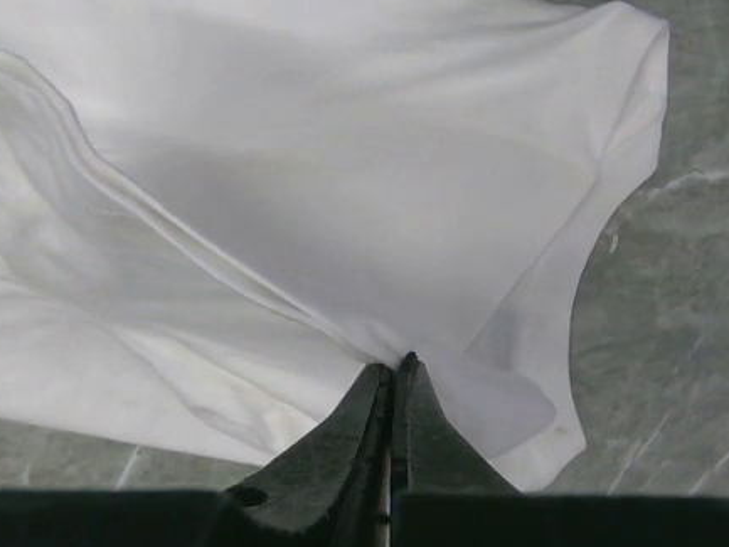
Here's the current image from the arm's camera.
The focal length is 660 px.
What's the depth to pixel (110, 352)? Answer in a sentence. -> Looking through the camera, pixel (110, 352) is about 29.3 centimetres away.
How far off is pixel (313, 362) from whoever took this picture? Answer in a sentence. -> The distance between the lens and pixel (313, 362) is 24.5 centimetres.
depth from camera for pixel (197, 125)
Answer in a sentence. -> From where the picture was taken, pixel (197, 125) is about 28.9 centimetres away.
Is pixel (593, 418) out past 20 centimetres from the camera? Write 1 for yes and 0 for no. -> 1
